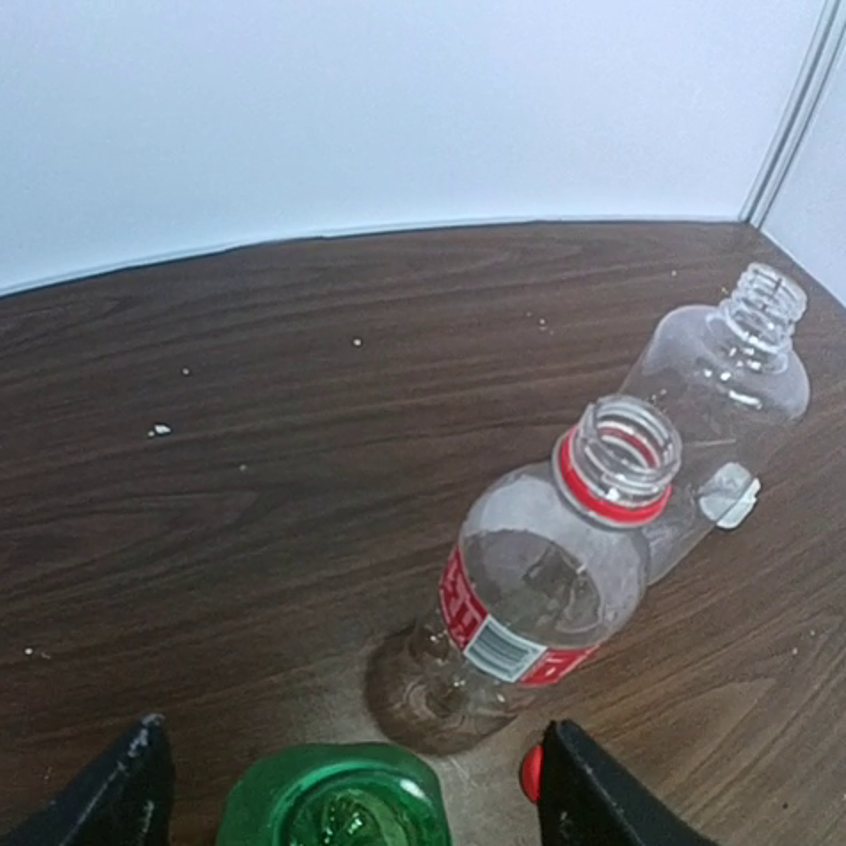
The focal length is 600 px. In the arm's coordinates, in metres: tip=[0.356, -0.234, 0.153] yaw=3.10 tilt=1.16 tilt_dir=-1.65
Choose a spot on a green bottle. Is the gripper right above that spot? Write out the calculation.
Green bottle: at (320, 798)
Where the gripper would land: (356, 753)
Offset right in the image ≈ -0.007 m
Offset up in the image ≈ -0.008 m
Image right, in the arm's axes = (cos(yaw), sin(yaw)) = (cos(3.10), sin(3.10)) = (-0.999, 0.042)
Image up, in the arm's axes = (-sin(yaw), cos(yaw)) = (-0.042, -0.999)
Move = offset right × image right + offset up × image up = -0.007 × (-0.999, 0.042) + (-0.008) × (-0.042, -0.999) = (0.007, 0.008) m
Goal = tip + move = (0.356, -0.234) + (0.007, 0.008) = (0.363, -0.226) m
Length of the move = √(0.007² + 0.008²) = 0.011 m
Lined up (within 0.02 m)? 0.011 < 0.02, so yes
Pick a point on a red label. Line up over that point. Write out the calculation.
Red label: at (462, 612)
Where the gripper would land: (356, 753)
Offset right in the image ≈ 0.038 m
Offset up in the image ≈ 0.057 m
Image right, in the arm's axes = (cos(yaw), sin(yaw)) = (cos(3.10), sin(3.10)) = (-0.999, 0.042)
Image up, in the arm's axes = (-sin(yaw), cos(yaw)) = (-0.042, -0.999)
Move = offset right × image right + offset up × image up = 0.038 × (-0.999, 0.042) + 0.057 × (-0.042, -0.999) = (-0.040, -0.055) m
Goal = tip + move = (0.356, -0.234) + (-0.040, -0.055) = (0.316, -0.289) m
Length of the move = √((-0.040)² + (-0.055)²) = 0.068 m
Lined up to begin with (within 0.02 m)? 0.068 ≥ 0.02, so no
